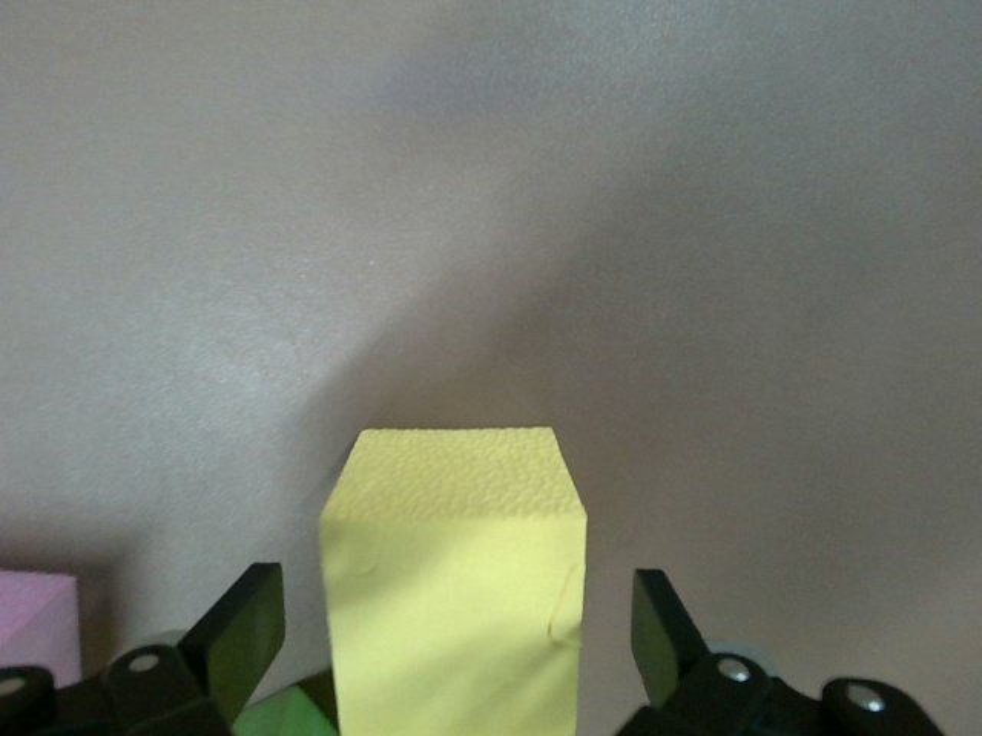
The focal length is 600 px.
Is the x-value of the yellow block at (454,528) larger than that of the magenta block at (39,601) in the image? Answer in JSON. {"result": "yes"}
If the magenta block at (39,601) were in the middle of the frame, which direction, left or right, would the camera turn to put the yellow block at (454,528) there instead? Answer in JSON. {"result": "right"}
